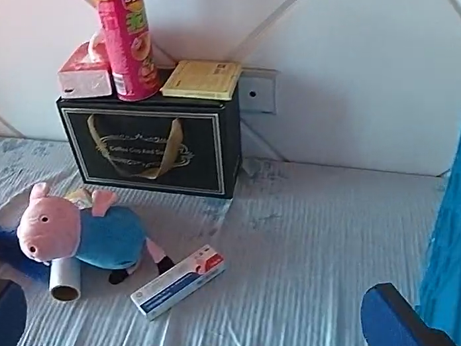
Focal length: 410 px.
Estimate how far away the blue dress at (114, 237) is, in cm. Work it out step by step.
Real size: about 9.0 cm
Edge pixels: (81, 232), (144, 242)
Apparent size = sqrt((144 - 81)^2 + (242 - 232)^2) = 64 px
Distance from the camera = focal length * real size / apparent size = 410 * 9.0 / 64 = 57.7 cm
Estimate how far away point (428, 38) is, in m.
0.515
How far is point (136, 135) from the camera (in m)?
0.633
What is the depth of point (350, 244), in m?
0.577
